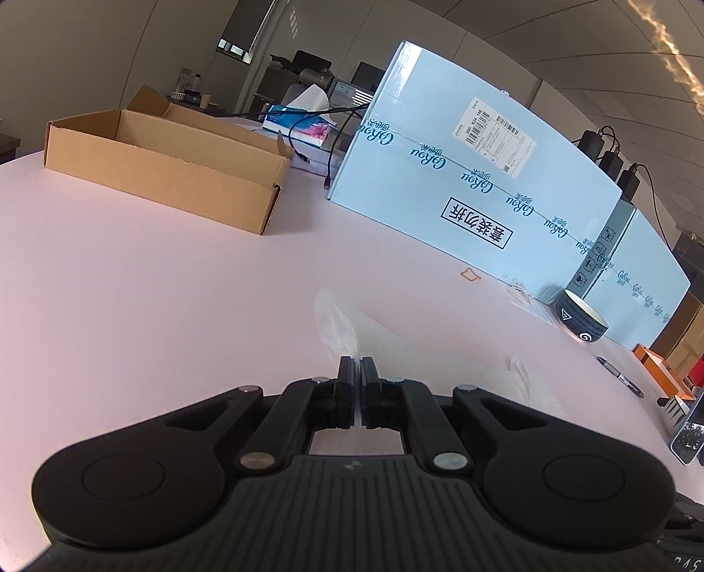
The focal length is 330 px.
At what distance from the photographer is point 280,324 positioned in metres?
0.21

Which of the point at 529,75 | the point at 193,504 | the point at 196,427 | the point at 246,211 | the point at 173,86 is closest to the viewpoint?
the point at 193,504

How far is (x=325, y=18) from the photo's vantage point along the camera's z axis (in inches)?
118.95

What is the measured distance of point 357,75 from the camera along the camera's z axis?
3.19m

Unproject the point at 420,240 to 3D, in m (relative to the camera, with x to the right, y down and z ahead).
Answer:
(0.109, -0.075, 0.518)

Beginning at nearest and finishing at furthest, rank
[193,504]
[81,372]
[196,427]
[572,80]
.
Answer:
[193,504], [196,427], [81,372], [572,80]

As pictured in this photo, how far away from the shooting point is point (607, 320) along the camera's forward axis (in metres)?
0.60

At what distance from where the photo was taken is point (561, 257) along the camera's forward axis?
0.52 meters

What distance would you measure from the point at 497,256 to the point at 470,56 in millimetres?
4152

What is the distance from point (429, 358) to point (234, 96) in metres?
4.07

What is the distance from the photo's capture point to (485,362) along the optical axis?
0.27 m

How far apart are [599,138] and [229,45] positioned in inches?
134.48

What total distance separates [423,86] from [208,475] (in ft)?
1.62

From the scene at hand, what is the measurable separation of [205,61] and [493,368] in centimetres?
306.4

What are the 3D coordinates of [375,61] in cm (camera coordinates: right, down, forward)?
(27.4, -272.0, 331.9)

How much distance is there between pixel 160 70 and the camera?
1.60 m

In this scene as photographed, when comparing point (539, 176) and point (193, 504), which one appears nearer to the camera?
point (193, 504)

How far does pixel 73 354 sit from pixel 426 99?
1.599ft

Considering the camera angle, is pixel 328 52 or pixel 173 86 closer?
pixel 173 86

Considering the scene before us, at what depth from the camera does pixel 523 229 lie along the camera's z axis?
1.639 ft

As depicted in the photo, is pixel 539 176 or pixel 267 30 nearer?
pixel 539 176

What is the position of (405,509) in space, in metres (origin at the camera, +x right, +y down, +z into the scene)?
(0.009, 0.039, 0.047)

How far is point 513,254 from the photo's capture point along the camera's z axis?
0.52 m
